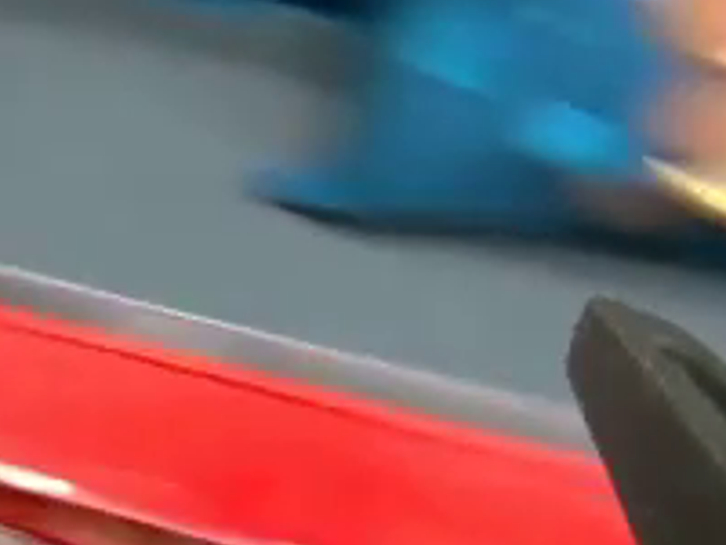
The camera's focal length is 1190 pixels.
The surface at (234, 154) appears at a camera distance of 32 centimetres.
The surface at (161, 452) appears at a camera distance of 27 centimetres.
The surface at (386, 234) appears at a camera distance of 31 centimetres.
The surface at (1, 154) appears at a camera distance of 30 centimetres.
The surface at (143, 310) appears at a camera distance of 27 centimetres.
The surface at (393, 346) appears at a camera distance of 28 centimetres.
